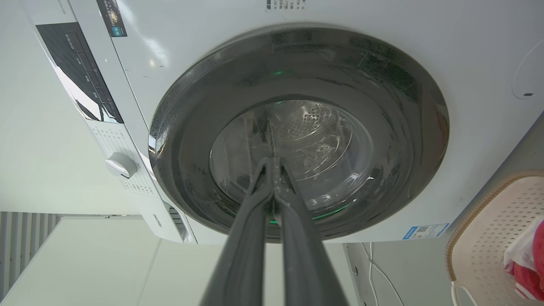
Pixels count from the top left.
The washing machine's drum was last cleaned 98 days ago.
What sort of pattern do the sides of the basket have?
They are dotted with rows of small holes.
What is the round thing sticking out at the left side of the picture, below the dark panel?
A control knob
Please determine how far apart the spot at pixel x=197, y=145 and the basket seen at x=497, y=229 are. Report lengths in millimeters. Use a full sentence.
Taking depth into account, the spot at pixel x=197, y=145 and the basket seen at x=497, y=229 are 591 mm apart.
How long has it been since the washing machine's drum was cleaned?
It was last cleaned 98 days ago.
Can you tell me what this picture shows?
A gripper points at the round closed door of a white front-loading washing machine, with a pale basket holding something red off to the side.
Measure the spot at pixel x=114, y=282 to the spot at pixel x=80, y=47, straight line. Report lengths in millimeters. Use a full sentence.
The 3D distance between the spot at pixel x=114, y=282 and the spot at pixel x=80, y=47 comes to 1249 mm.
